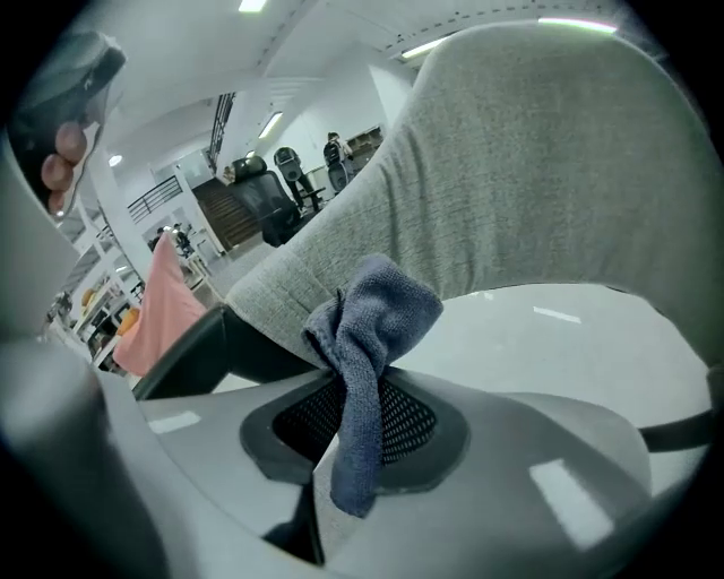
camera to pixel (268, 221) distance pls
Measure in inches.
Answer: Close to 42.6 in.
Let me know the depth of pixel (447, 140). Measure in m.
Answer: It's roughly 0.095 m from the lens.
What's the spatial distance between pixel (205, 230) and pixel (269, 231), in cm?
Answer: ~336.6 cm
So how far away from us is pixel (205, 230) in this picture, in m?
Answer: Estimated at 2.951 m.
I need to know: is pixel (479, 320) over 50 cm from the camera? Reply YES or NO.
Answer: YES
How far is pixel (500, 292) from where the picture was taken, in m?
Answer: About 0.693 m from the camera.
